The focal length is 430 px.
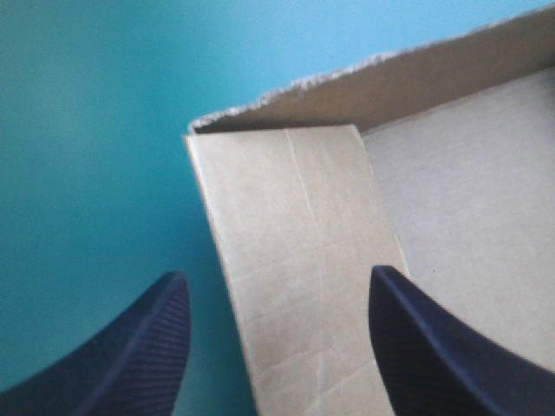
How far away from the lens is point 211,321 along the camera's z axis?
0.250m

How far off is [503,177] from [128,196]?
0.708 ft

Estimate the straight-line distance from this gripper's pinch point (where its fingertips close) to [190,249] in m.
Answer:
0.144

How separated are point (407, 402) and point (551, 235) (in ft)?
0.623

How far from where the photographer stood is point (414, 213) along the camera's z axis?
0.796 ft

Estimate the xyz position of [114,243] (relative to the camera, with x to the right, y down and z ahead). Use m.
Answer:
(-0.095, 0.034, 0.257)

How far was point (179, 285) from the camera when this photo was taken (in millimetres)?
108

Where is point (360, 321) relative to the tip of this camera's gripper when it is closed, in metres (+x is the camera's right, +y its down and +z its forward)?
(0.031, 0.020, 0.044)

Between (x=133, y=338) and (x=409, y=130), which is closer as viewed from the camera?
(x=133, y=338)

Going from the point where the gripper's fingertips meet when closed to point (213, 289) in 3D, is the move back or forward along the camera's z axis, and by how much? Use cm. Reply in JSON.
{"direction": "forward", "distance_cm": 13.2}

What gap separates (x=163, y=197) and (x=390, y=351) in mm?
186

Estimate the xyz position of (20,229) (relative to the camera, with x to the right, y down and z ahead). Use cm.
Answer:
(-15.3, 2.6, 26.2)

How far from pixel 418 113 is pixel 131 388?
213mm

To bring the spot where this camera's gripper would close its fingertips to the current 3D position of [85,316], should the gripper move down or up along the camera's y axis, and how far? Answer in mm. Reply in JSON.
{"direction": "down", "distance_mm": 45}

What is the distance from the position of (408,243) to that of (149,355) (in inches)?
7.25

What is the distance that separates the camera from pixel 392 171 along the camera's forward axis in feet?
0.805

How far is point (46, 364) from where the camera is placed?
254 mm

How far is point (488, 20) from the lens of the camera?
0.830ft

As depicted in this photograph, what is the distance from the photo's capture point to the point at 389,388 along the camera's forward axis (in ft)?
0.340

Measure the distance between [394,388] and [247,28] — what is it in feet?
0.731

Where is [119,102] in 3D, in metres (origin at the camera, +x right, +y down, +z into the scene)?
(-0.096, -0.052, 0.266)

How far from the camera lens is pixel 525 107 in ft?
0.796

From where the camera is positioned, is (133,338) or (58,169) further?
(58,169)

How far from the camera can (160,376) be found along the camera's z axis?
95 mm

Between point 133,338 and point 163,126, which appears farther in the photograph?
point 163,126
